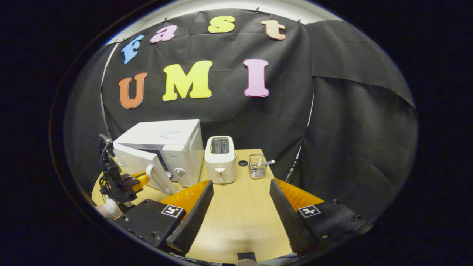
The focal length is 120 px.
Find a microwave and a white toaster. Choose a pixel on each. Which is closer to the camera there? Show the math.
Microwave: pixel (166, 138), depth ~ 41.6 cm
White toaster: pixel (220, 159), depth ~ 47.2 cm
Depths: 41.6 < 47.2
Answer: microwave
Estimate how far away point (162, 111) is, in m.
0.731
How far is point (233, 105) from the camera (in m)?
0.778
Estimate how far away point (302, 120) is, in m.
0.829
